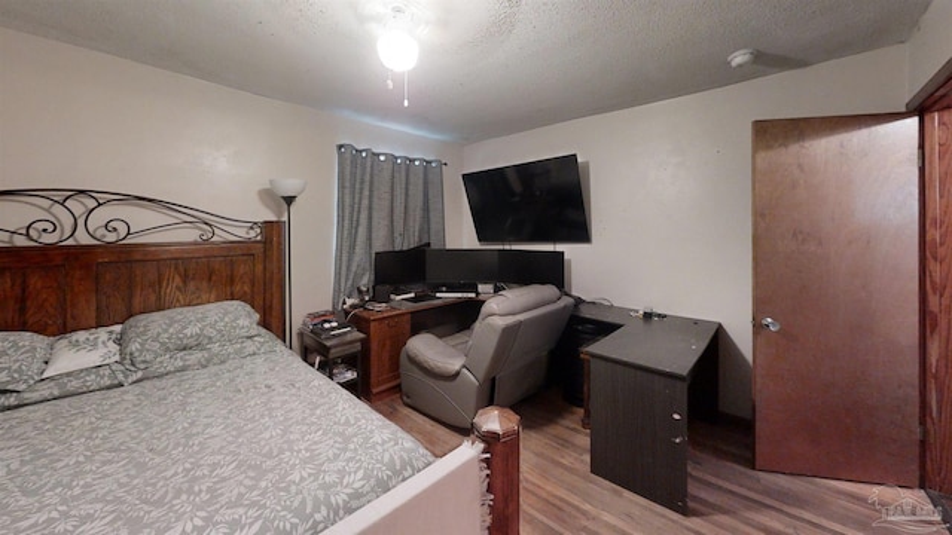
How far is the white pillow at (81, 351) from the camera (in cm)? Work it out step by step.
Edges: (41, 378), (121, 325)
Real size ~ 47.8 cm
Size in the image = sqrt((121 - 41)**2 + (378 - 325)**2) = 96 px
Focal length ~ 360 px
Depth = focal length * real size / size in the image = 360 * 47.8 / 96 = 179.2 cm
